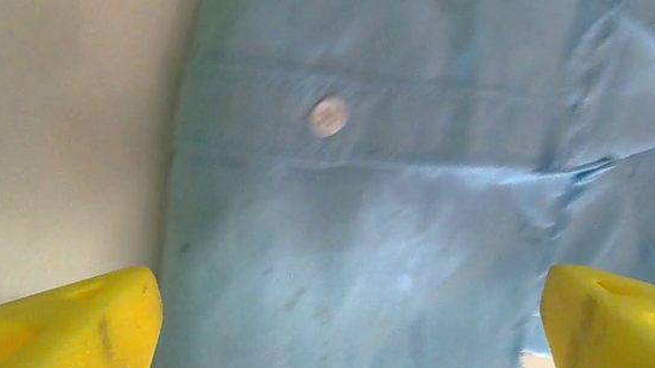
Taking depth into account, the light blue cloth button-up shirt at (414, 7) and the white button at (328, 117) are 5.0 cm apart.
The white button is roughly 1.2 cm across.
The z-distance from the camera to the white button is 15.1 cm.
